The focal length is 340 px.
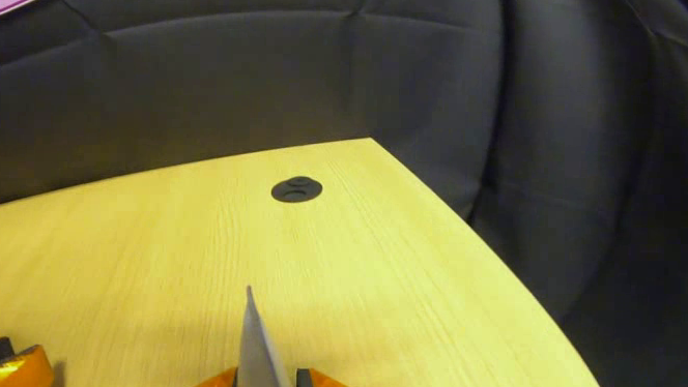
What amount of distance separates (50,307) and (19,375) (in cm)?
13.4

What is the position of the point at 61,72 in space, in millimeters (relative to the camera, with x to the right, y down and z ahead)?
(-326, -187, 270)

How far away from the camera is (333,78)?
1.403 feet

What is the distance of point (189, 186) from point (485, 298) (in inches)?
13.69

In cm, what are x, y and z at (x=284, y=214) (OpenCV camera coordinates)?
(-5.7, 2.3, 31.4)

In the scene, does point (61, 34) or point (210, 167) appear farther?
point (210, 167)

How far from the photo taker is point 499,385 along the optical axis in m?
0.14

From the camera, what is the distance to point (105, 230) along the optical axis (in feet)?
0.94

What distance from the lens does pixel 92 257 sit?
0.24 m

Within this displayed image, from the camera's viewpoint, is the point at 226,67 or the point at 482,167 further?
the point at 482,167

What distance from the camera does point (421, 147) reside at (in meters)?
0.54

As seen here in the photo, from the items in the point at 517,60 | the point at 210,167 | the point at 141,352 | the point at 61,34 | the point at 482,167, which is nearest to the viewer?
the point at 141,352

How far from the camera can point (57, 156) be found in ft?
1.10

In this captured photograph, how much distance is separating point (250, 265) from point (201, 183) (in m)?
0.19

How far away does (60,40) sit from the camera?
244mm

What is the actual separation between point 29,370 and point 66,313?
4.26 inches

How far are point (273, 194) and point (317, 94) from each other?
18.2 centimetres

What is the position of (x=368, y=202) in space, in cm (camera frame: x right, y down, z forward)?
(2.5, 1.0, 33.5)

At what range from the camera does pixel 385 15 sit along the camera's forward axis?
395 mm

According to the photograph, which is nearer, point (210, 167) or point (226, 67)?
point (226, 67)

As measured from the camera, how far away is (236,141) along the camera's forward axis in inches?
17.29

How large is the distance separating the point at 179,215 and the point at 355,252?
19.1 cm

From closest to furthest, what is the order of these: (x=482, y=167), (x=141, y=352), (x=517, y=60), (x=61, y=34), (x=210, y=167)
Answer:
(x=141, y=352), (x=61, y=34), (x=210, y=167), (x=517, y=60), (x=482, y=167)
